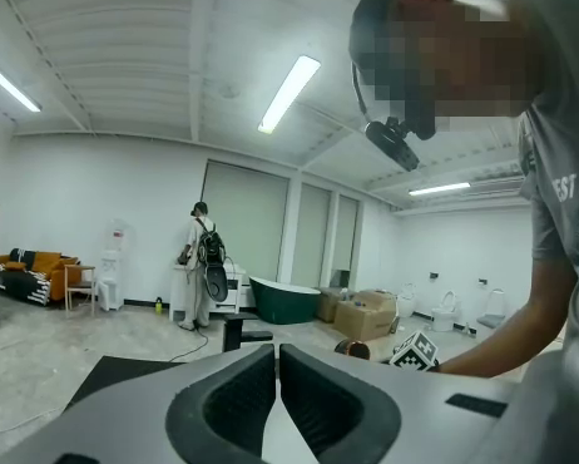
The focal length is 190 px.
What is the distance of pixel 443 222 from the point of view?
3751 millimetres

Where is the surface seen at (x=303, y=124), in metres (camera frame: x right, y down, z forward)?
(0.211, -1.519, 2.529)

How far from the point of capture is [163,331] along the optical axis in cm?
185.0

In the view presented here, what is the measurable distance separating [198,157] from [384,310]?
3974mm

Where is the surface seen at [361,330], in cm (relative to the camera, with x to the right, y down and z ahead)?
(104.9, 138.8, 240.3)

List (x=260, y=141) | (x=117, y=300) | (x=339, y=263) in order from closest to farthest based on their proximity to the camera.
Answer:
(x=117, y=300) < (x=260, y=141) < (x=339, y=263)

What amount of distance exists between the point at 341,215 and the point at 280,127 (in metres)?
2.409

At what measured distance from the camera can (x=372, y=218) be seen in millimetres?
4546

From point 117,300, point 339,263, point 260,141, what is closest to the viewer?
point 117,300

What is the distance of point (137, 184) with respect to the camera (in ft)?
8.355

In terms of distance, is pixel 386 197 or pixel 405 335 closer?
pixel 405 335

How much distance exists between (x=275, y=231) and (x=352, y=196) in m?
2.084

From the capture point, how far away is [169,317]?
2184mm

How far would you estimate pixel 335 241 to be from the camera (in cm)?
417.7

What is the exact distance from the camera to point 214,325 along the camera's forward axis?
7.643 feet

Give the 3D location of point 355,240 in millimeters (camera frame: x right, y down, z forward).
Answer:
(1570, 179, 4400)

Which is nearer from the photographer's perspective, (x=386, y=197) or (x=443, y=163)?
(x=443, y=163)

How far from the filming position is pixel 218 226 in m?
3.198

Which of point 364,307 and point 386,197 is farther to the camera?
point 386,197

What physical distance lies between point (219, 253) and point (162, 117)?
7.586ft

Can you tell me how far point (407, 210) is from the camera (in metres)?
4.349

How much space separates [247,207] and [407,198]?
3885mm

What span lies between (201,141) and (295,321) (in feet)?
11.084
